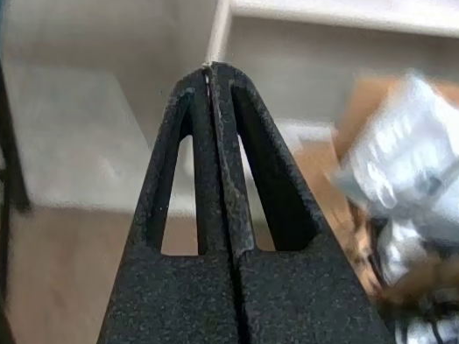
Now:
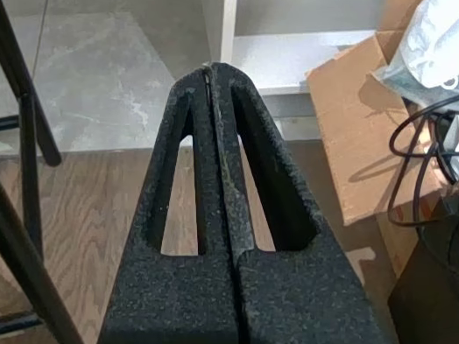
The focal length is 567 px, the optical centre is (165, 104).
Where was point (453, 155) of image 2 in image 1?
[387, 262]
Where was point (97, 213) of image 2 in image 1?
[59, 267]
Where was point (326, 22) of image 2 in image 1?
[291, 113]
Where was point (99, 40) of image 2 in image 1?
[81, 97]
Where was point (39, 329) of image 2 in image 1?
out of view
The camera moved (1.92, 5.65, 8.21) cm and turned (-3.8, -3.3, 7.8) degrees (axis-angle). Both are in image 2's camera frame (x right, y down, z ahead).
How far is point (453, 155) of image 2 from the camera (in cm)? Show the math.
Match in image 1: (387, 262)
Lens distortion: small
Corrected for the turn = (387, 262) rotated by (3.8, 3.3, -7.8) degrees = (439, 192)
Parallax in y = 192 − 155 = 37 px
Pixels from centre = 192 − 104 = 88 px
Depth = (focal length × move down − pixels from centre × move ahead) ÷ parallax = (567 × 5.65 − 88 × 8.21) ÷ 37 = (3203.55 − 722.48) ÷ 37 = 2481.07 ÷ 37 = 67.1 cm
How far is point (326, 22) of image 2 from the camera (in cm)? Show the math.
Match in image 1: (291, 113)
Lens distortion: small
Corrected for the turn = (291, 113) rotated by (3.8, 3.3, -7.8) degrees = (323, 56)
Parallax in y = 56 − 22 = 34 px
Pixels from centre = 56 − 104 = -48 px
Depth = (focal length × move down − pixels from centre × move ahead) ÷ parallax = (567 × 5.65 − (-48) × 8.21) ÷ 34 = (3203.55 − (-394.08)) ÷ 34 = 3597.63 ÷ 34 = 105.8 cm
